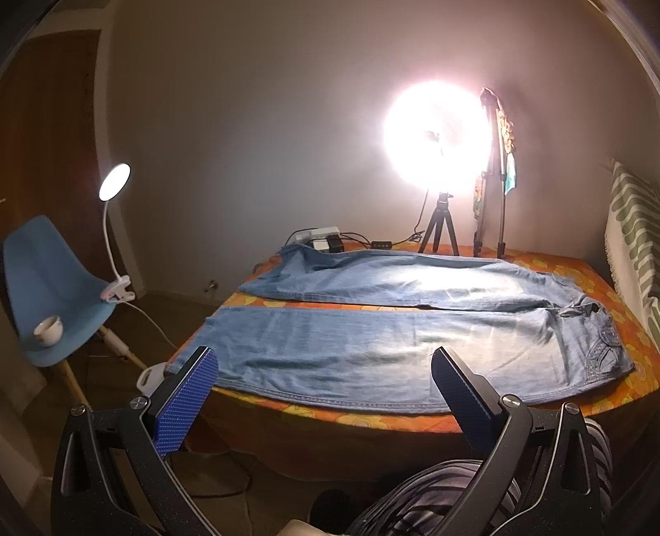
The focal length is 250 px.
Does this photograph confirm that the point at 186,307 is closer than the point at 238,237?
No

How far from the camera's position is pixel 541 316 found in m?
0.34

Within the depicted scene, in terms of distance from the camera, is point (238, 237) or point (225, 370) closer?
point (225, 370)

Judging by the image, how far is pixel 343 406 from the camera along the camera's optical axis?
29.9 cm

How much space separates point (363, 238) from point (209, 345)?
0.58 meters

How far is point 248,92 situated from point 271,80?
0.10 m

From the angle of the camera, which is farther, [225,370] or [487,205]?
[487,205]

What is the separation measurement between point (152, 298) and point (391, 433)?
167.1cm

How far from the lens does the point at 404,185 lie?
0.71 m

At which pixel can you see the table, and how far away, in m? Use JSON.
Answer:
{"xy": [413, 425], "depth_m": 0.261}

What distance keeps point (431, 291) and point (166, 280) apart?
1437 millimetres

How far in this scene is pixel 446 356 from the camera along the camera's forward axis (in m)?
0.09

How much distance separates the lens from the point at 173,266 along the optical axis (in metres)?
1.23

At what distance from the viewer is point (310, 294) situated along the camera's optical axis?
0.55m

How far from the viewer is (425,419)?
0.27 m

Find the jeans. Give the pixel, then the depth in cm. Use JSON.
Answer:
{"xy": [371, 337], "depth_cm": 41.4}

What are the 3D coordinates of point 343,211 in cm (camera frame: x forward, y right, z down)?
(80.9, 5.4, -19.0)

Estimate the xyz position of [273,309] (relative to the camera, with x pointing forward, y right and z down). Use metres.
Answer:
(0.529, -0.113, 0.083)

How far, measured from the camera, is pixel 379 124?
643mm

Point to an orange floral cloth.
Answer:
[577,267]
